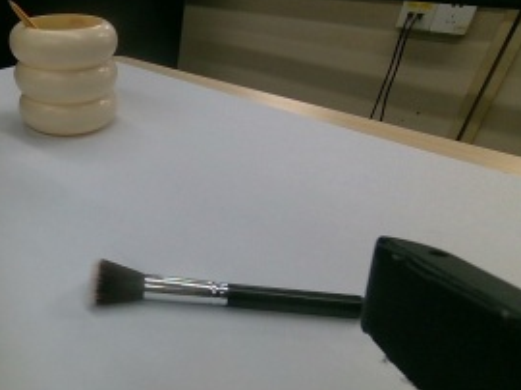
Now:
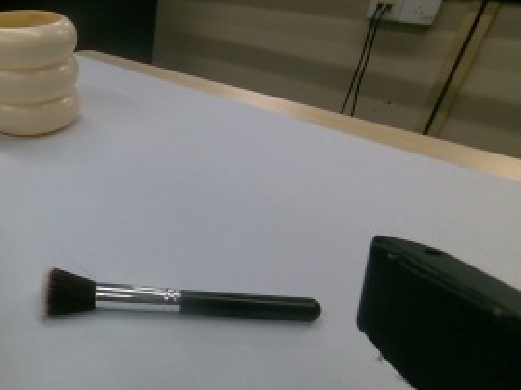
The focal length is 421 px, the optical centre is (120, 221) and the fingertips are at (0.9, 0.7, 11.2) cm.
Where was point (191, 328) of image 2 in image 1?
[237, 321]
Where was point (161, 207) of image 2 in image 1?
[201, 205]
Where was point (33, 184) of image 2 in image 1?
[74, 181]
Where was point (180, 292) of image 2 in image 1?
[228, 286]
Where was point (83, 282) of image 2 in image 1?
[132, 274]
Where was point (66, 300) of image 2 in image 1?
[115, 290]
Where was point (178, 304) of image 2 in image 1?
[225, 297]
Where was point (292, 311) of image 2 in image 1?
[338, 307]
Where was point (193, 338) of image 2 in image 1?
[238, 331]
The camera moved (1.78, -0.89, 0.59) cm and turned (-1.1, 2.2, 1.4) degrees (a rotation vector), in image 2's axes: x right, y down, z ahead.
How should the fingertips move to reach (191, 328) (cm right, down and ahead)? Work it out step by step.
In image 1: (237, 321)
Lens distortion: small
With the camera's turn undone = (237, 321) rotated by (1.1, -2.2, -1.4) degrees = (222, 309)
Disparity in x = 222 − 191 = 31 px
Pixels from centre = 222 − 120 = 102 px
Depth = (focal length × move right − pixels from centre × move ahead) / disparity = (421 × 1.78 − 102 × 0.59) / 31 = (749.38 − 60.18) / 31 = 689.2 / 31 = 22.2 cm
Right of the camera = (x − centre x) × depth / focal length = (191 − 120) × 22.2 / 421 = 3.7 cm
Down from the camera = (y − centre y) × depth / focal length = (328 − 221) × 22.2 / 421 = 5.6 cm
Offset = (right, down, depth) − fingertips = (3.7, 5.6, 22.2) − (0.9, 0.7, 11.2) = (2.8, 4.9, 11.0) cm
Is that point where the fingertips would close? no
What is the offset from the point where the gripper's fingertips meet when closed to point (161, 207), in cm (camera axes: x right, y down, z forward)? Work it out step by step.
In image 1: (201, 205)
Lens distortion: small
With the camera's turn undone = (201, 205) rotated by (1.1, -2.2, -1.4) degrees = (184, 195)
Disparity in x = 184 − 161 = 23 px
Pixels from centre = 184 − 120 = 64 px
Depth = (focal length × move right − pixels from centre × move ahead) / disparity = (421 × 1.78 − 64 × 0.59) / 23 = (749.38 − 37.76) / 23 = 711.62 / 23 = 30.9 cm
Right of the camera = (x − centre x) × depth / focal length = (161 − 120) × 30.9 / 421 = 3.0 cm
Down from the camera = (y − centre y) × depth / focal length = (207 − 221) × 30.9 / 421 = -1.0 cm
Offset = (right, down, depth) − fingertips = (3.0, -1.0, 30.9) − (0.9, 0.7, 11.2) = (2.1, -1.7, 19.7) cm
Is that point where the fingertips would close? no
